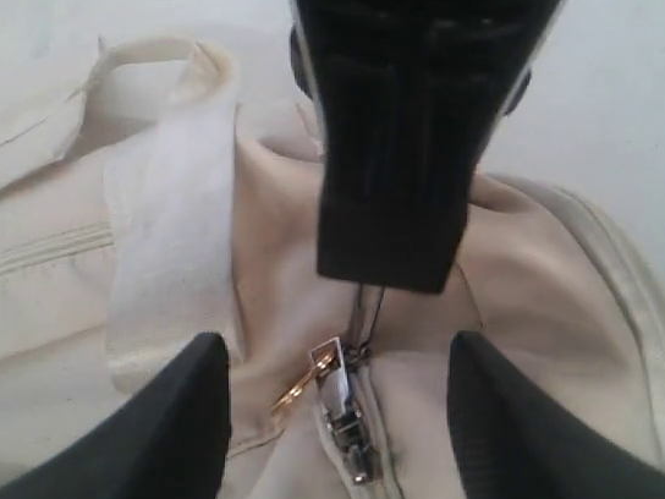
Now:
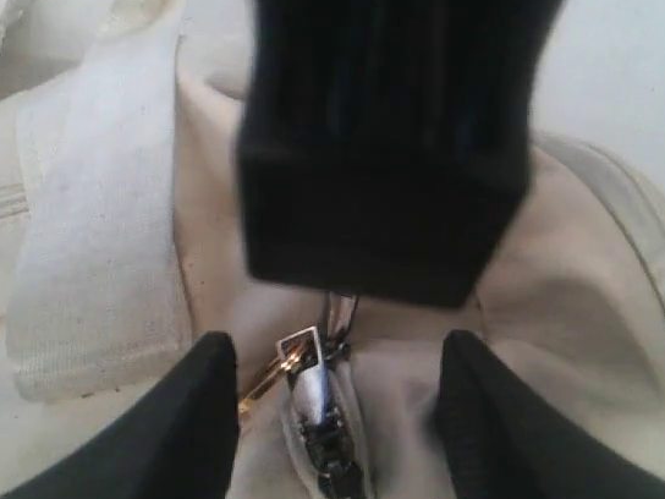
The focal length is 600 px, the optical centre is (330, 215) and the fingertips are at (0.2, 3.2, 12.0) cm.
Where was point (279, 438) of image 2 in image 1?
[312, 427]
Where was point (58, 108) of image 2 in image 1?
[138, 161]
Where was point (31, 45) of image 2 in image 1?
[107, 107]
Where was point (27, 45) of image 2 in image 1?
[104, 107]
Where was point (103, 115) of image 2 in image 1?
[176, 167]
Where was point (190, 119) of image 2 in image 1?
[245, 170]
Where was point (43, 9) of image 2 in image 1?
[117, 77]
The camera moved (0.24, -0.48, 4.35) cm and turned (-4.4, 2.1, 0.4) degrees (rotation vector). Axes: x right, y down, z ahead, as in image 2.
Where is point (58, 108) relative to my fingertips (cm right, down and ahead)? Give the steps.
Same point in image 1: (138, 161)
Lens distortion: small
With the camera's turn undone = (138, 161) rotated by (4.4, -2.1, -0.4) degrees = (111, 115)
Shift in x = 111 - 58 = 53 px
Pixels from centre = 111 - 330 = -219 px
Depth = (focal length * move right - pixels from centre * move ahead) / shift = (600 * 0.24 - (-219) * 4.35) / 53 = (144 - (-952.65)) / 53 = 1096.65 / 53 = 20.7 cm
Right of the camera = (x - centre x) * depth / focal length = (58 - 330) * 20.7 / 600 = -9.4 cm
Down from the camera = (y - centre y) * depth / focal length = (108 - 215) * 20.7 / 600 = -3.7 cm
From the fingertips = (right, down, depth) - fingertips = (-9.4, -3.7, 20.7) - (0.2, 3.2, 12.0) = (-9.6, -6.9, 8.7) cm
Is that point where the fingertips would close? no
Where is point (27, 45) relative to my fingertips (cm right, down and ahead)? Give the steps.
Same point in image 1: (104, 107)
Lens distortion: small
With the camera's turn undone = (104, 107) rotated by (4.4, -2.1, -0.4) degrees = (73, 58)
Shift in x = 73 - 27 = 46 px
Pixels from centre = 73 - 330 = -257 px
Depth = (focal length * move right - pixels from centre * move ahead) / shift = (600 * 0.24 - (-257) * 4.35) / 46 = (144 - (-1117.95)) / 46 = 1261.95 / 46 = 27.4 cm
Right of the camera ≈ -13.6 cm
Down from the camera ≈ -7.6 cm
From the fingertips = (right, down, depth) - fingertips = (-13.6, -7.6, 27.4) - (0.2, 3.2, 12.0) = (-13.8, -10.8, 15.4) cm
Is that point where the fingertips would close? no
